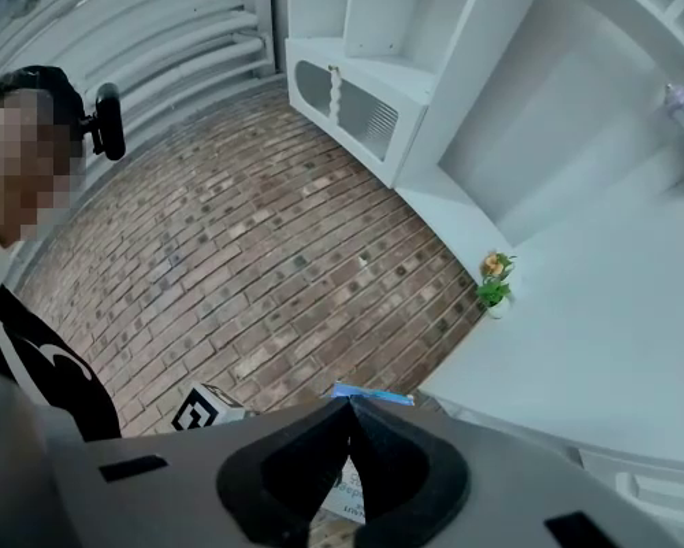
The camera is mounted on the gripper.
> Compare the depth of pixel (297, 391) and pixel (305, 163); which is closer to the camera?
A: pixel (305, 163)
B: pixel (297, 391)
B
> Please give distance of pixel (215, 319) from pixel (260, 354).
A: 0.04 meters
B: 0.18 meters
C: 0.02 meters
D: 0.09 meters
B
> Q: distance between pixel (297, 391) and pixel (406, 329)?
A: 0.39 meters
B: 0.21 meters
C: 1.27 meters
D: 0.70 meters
A
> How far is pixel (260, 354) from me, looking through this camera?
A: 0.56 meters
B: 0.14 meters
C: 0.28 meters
A
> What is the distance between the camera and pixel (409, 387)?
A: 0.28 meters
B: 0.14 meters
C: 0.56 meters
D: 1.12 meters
C
